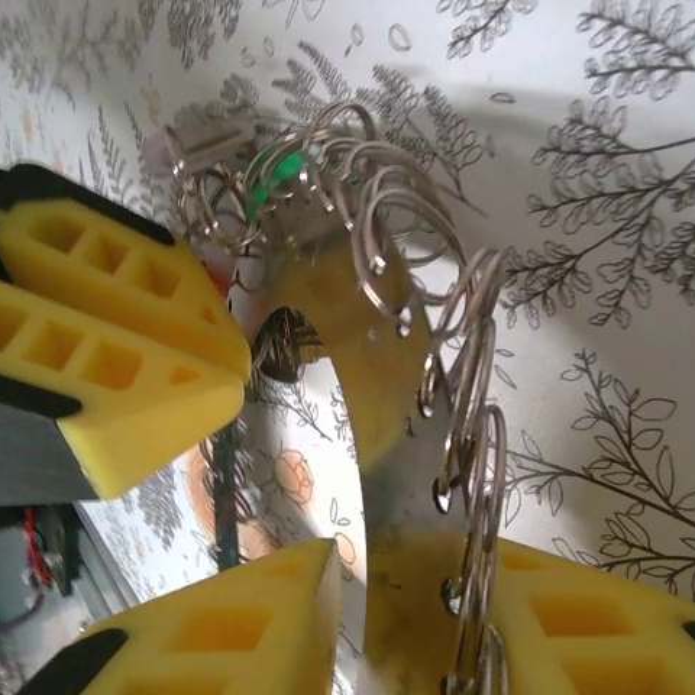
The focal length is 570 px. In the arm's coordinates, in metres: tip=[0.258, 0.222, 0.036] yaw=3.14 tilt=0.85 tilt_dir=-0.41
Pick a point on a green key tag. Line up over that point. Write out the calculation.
Green key tag: at (280, 171)
Going straight down, the gripper lands at: (400, 562)
Offset right in the image ≈ -0.053 m
Offset up in the image ≈ 0.072 m
Image right, in the arm's axes = (cos(yaw), sin(yaw)) = (cos(3.14), sin(3.14)) = (-1.000, 0.002)
Image up, in the arm's axes = (-sin(yaw), cos(yaw)) = (-0.002, -1.000)
Move = offset right · image right + offset up · image up = -0.053 · (-1.000, 0.002) + 0.072 · (-0.002, -1.000) = (0.053, -0.072) m
Target = tip + move = (0.258, 0.222) + (0.053, -0.072) = (0.311, 0.150) m
Length of the move = √(0.053² + (-0.072)²) = 0.089 m
Lined up already (within 0.02 m)? 0.089 ≥ 0.02, so no
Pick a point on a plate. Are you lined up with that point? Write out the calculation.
Plate: at (390, 362)
Going straight down, the gripper lands at: (400, 562)
Offset right in the image ≈ -0.001 m
Offset up in the image ≈ 0.033 m
Image right, in the arm's axes = (cos(yaw), sin(yaw)) = (cos(3.14), sin(3.14)) = (-1.000, 0.002)
Image up, in the arm's axes = (-sin(yaw), cos(yaw)) = (-0.002, -1.000)
Move = offset right · image right + offset up · image up = -0.001 · (-1.000, 0.002) + 0.033 · (-0.002, -1.000) = (0.001, -0.033) m
Target = tip + move = (0.258, 0.222) + (0.001, -0.033) = (0.259, 0.189) m
Length of the move = √(0.001² + (-0.033)²) = 0.033 m
Lined up (within 0.02 m)? 0.033 ≥ 0.02, so no
